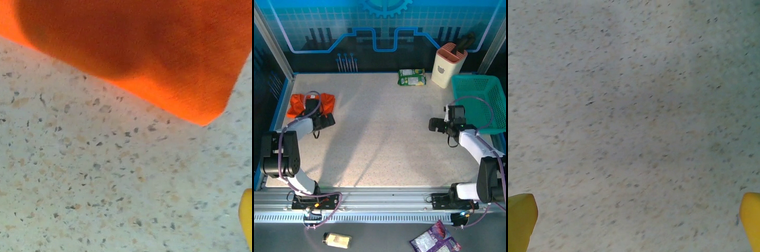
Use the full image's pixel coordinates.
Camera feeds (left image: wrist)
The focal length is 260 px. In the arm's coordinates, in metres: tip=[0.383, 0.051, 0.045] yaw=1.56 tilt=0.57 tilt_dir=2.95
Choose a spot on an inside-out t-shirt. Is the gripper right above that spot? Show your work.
Inside-out t-shirt: at (116, 9)
Going straight down, the gripper lands at: (105, 184)
Offset right in the image ≈ 0.003 m
Offset up in the image ≈ 0.078 m
Image right, in the arm's axes = (cos(yaw), sin(yaw)) = (cos(1.56), sin(1.56)) = (0.011, 1.000)
Image up, in the arm's axes = (-sin(yaw), cos(yaw)) = (-1.000, 0.011)
Move = offset right * image right + offset up * image up = 0.003 * (0.011, 1.000) + 0.078 * (-1.000, 0.011) = (-0.078, 0.004) m
Goal = tip + move = (0.383, 0.051) + (-0.078, 0.004) = (0.305, 0.055) m
Length of the move = sqrt((-0.078)^2 + 0.004^2) = 0.078 m
Lined up (within 0.02 m)? 0.078 >= 0.02, so no
